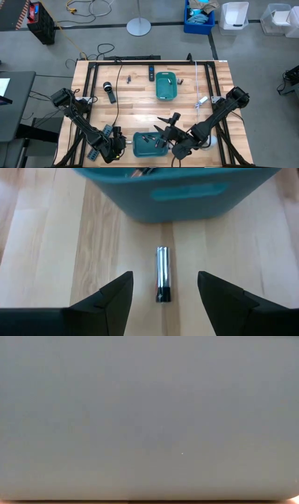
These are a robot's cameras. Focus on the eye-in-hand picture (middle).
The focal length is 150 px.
end effector to the teal bin at [187, 196] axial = 1.1 cm.
side offset from the gripper to the teal bin at [187, 196] = Right by 1.4 cm.
Image up/down needed from the tool axis for the teal bin at [187, 196] = Up.
